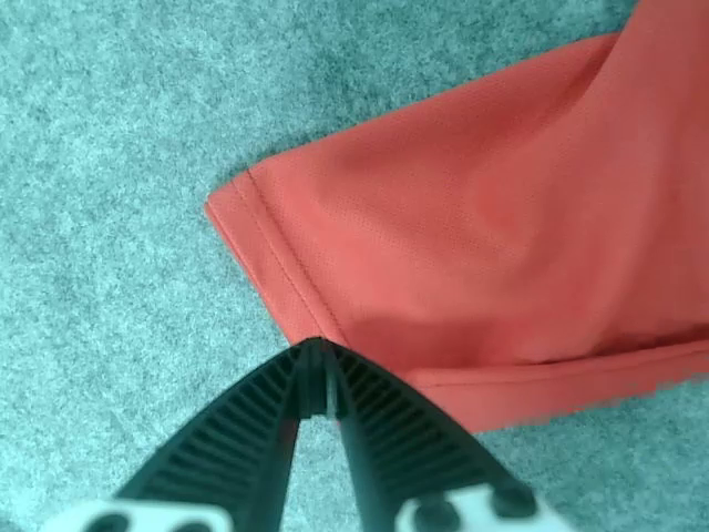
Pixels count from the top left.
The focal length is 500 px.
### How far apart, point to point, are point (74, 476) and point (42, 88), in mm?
164

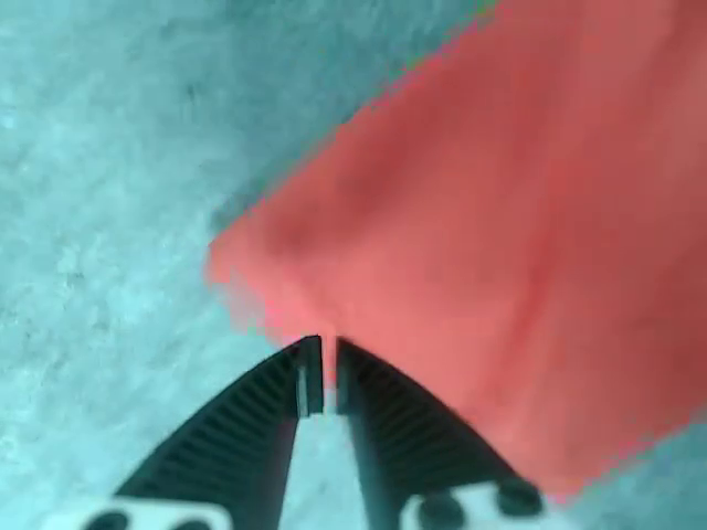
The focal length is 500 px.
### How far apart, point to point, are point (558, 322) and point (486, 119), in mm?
67

